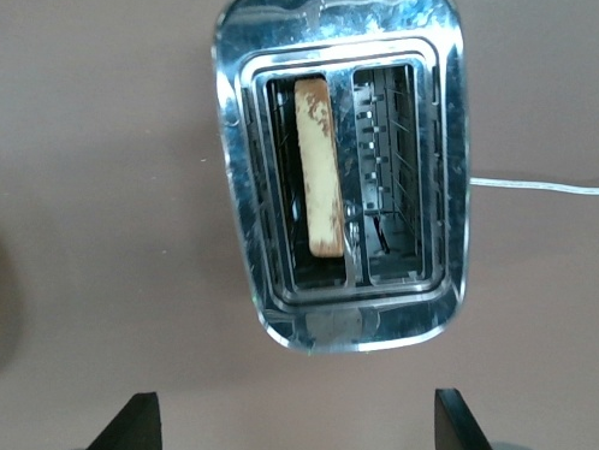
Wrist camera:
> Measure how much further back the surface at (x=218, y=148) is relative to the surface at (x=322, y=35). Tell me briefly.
It's 208 mm farther away.
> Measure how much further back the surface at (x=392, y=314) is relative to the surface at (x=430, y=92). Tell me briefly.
It's 43 mm farther away.
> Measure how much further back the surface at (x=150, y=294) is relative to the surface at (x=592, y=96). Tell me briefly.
It's 91 mm farther away.
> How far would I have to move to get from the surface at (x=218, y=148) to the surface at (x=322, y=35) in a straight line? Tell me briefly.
About 230 mm.
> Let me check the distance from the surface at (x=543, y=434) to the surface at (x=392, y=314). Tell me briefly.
That's roughly 399 mm.
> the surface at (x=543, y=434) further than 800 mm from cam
No.
